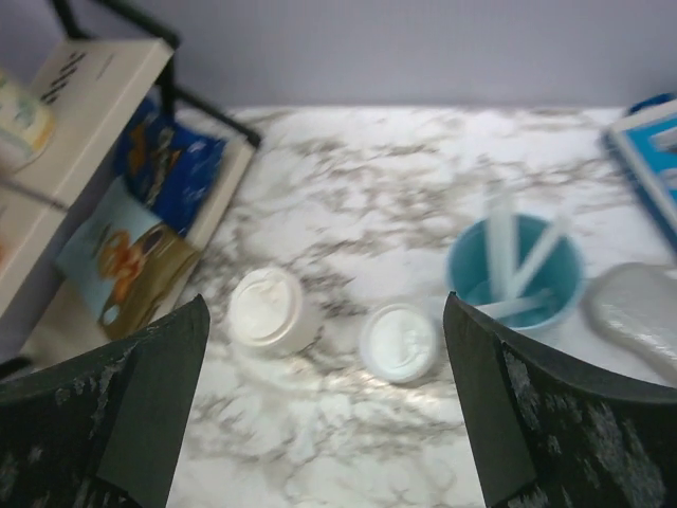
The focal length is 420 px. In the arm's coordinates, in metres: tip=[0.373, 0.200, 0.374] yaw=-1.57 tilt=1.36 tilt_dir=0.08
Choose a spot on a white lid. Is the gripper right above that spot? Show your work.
White lid: pixel (398, 341)
Where the gripper would land: (446, 416)
Gap right in the image ~ -0.042 m
Gap up in the image ~ 0.082 m
Image right, in the arm's axes = (cos(yaw), sin(yaw)) = (cos(-1.57), sin(-1.57)) = (0.001, -1.000)
Image up, in the arm's axes = (-sin(yaw), cos(yaw)) = (1.000, 0.001)
Move = gap right * image right + gap up * image up = -0.042 * (0.001, -1.000) + 0.082 * (1.000, 0.001) = (0.082, 0.042) m
New position = tip + move = (0.373, 0.200) + (0.082, 0.042) = (0.455, 0.242) m
Distance to move = sqrt(0.082**2 + 0.042**2) = 0.092 m
Lined up (within 0.02 m)? 0.092 >= 0.02, so no
